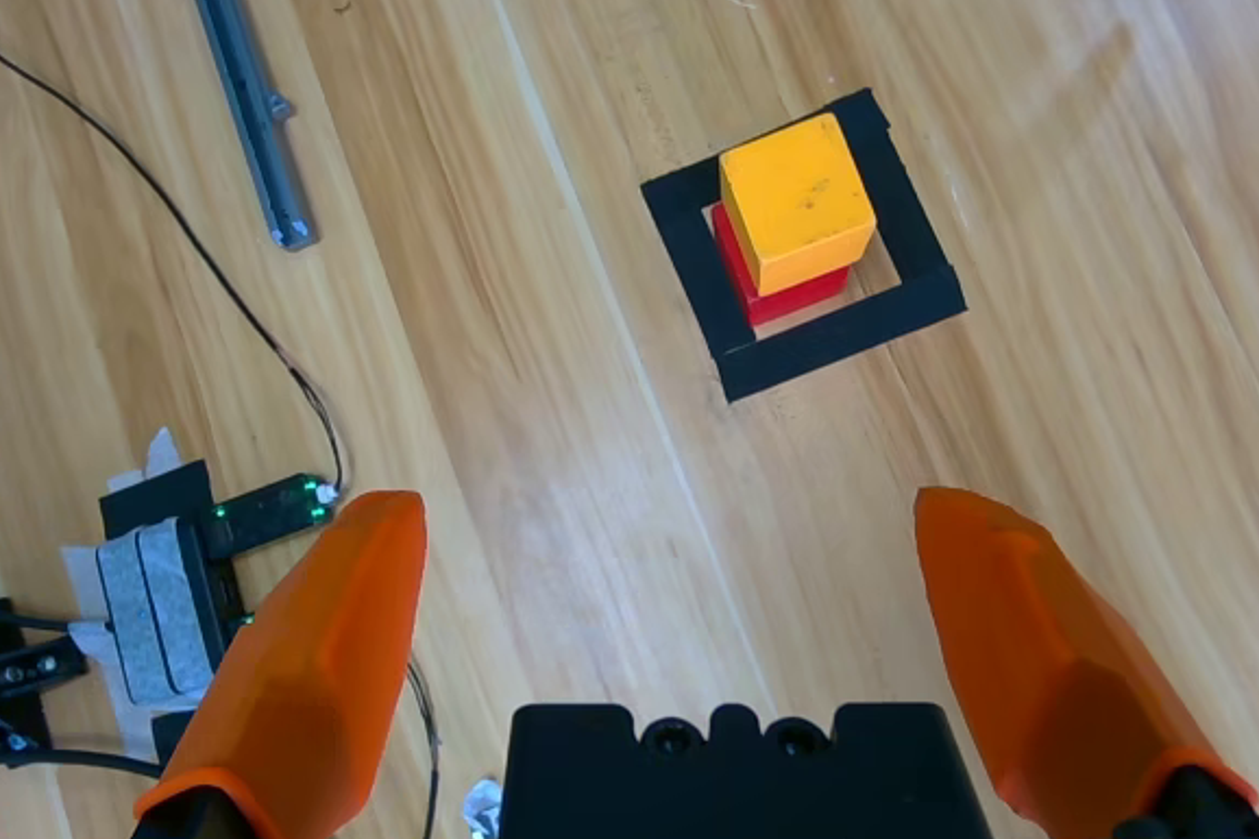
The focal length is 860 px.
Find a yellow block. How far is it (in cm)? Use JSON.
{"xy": [796, 197], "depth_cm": 27.3}
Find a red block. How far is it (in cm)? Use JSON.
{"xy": [761, 310], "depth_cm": 33.9}
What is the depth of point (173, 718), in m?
0.368
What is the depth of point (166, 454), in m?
0.387
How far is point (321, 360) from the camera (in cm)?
37.9
